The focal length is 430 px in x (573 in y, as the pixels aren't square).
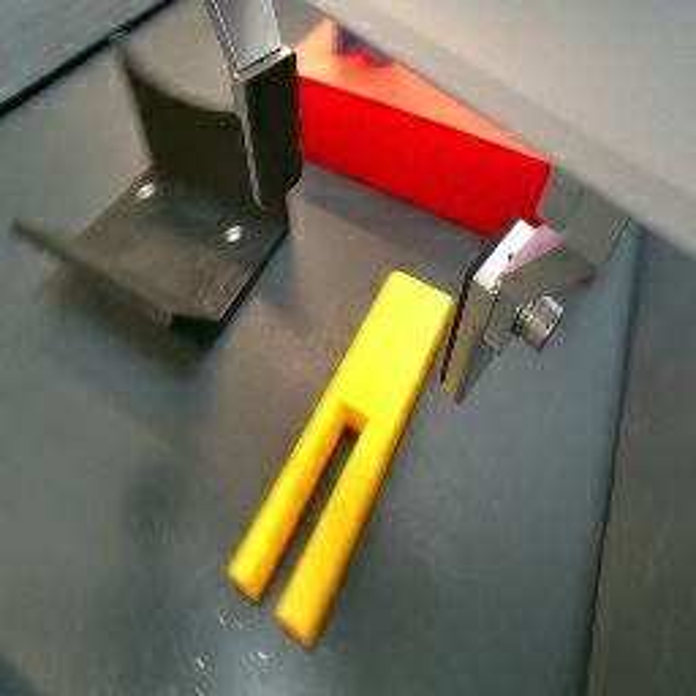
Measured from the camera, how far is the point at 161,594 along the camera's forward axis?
17.8 cm

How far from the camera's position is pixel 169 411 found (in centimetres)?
22.1

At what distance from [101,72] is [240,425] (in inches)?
13.52

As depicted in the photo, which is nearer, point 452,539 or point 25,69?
point 452,539

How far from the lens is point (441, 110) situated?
26.1 cm

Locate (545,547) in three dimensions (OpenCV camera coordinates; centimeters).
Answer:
(9.0, 6.6, 18.4)

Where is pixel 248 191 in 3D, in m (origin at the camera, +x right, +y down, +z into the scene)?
(-0.060, -0.077, 0.278)

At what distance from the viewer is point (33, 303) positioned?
0.852 ft

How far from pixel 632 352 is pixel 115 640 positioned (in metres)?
0.267

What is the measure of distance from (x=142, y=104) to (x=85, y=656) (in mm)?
244

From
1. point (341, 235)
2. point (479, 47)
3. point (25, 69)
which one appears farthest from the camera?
point (25, 69)

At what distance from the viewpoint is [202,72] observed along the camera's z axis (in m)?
0.398

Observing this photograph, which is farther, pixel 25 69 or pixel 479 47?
pixel 25 69

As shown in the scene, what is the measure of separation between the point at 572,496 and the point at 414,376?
8.3 cm

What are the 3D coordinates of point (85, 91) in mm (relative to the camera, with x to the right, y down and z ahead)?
(-233, -177, 385)

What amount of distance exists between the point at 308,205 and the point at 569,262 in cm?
22.6

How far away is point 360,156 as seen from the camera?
299mm

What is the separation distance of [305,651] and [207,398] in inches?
4.20

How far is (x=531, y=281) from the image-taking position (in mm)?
103

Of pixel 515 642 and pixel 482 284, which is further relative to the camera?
pixel 515 642

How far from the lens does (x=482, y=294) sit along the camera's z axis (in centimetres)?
11.4

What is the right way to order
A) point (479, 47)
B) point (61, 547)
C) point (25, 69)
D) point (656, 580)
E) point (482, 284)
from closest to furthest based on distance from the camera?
point (479, 47), point (482, 284), point (656, 580), point (61, 547), point (25, 69)

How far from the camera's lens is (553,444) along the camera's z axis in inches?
8.15
